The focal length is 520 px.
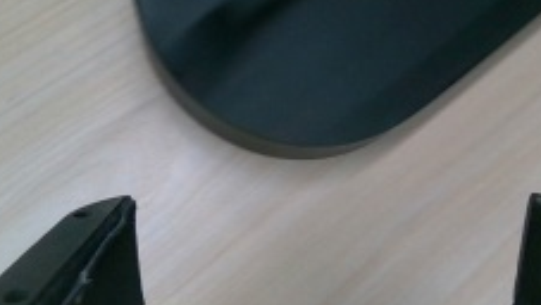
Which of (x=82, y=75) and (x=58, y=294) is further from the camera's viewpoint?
(x=82, y=75)

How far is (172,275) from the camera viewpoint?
0.221 metres

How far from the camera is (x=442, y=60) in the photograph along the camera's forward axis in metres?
0.261

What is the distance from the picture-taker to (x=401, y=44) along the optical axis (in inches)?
10.26

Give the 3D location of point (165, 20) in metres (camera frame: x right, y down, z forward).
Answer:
(-0.048, -0.061, 0.244)

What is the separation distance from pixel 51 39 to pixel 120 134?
5.4 centimetres

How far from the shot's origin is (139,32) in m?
0.243

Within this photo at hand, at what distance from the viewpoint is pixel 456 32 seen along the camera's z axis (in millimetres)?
267

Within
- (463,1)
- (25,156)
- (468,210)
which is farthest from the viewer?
(463,1)

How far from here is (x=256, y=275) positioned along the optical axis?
0.741 feet

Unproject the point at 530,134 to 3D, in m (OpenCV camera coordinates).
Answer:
(0.133, -0.009, 0.262)

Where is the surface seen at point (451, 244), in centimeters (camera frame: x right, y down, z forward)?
(8.7, 4.4, 24.3)

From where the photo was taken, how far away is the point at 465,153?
25.4 centimetres

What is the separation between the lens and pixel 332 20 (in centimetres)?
25.7

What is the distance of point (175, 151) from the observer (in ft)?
0.764

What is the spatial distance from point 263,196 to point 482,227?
10.8cm

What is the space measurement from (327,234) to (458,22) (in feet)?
0.426

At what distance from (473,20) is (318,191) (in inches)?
4.85

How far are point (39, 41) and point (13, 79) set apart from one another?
2.1 cm

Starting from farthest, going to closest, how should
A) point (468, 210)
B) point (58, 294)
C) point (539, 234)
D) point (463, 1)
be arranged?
point (463, 1)
point (468, 210)
point (539, 234)
point (58, 294)

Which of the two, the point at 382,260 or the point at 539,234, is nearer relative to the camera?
the point at 539,234

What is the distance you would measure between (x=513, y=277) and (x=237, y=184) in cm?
14.1

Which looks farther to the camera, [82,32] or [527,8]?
[527,8]
